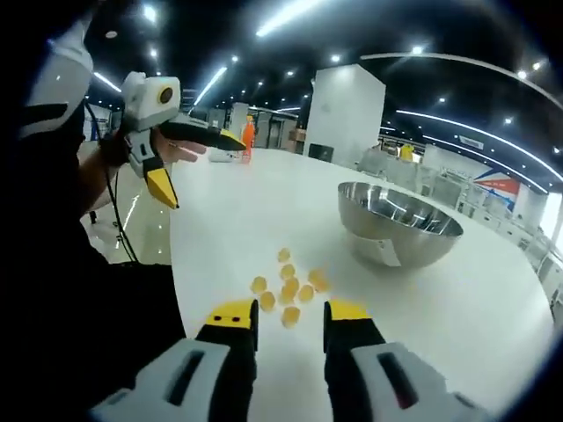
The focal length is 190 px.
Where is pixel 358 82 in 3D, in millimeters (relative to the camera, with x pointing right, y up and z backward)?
(1190, 2275, -2499)

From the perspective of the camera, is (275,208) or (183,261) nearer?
(183,261)

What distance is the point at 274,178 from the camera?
63.4cm

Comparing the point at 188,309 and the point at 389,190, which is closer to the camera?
the point at 188,309

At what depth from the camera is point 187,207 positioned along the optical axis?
0.330m

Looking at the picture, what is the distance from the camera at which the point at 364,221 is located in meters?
0.189

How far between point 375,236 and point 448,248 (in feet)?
0.317

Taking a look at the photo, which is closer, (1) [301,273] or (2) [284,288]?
(2) [284,288]

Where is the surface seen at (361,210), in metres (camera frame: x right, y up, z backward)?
(0.076, 0.002, -0.189)

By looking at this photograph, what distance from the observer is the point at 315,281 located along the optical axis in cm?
19.8

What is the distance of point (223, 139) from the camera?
0.833ft

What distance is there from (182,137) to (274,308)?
10.54 inches

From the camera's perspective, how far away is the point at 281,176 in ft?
2.298

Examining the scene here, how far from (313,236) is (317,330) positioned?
171 mm

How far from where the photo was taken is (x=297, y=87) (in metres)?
4.356

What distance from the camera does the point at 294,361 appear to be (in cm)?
10.6

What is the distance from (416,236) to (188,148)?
34.5 centimetres

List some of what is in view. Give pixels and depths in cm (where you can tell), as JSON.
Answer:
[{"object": "steel bowl", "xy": [398, 224], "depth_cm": 15.8}, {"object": "white table", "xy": [493, 308]}]
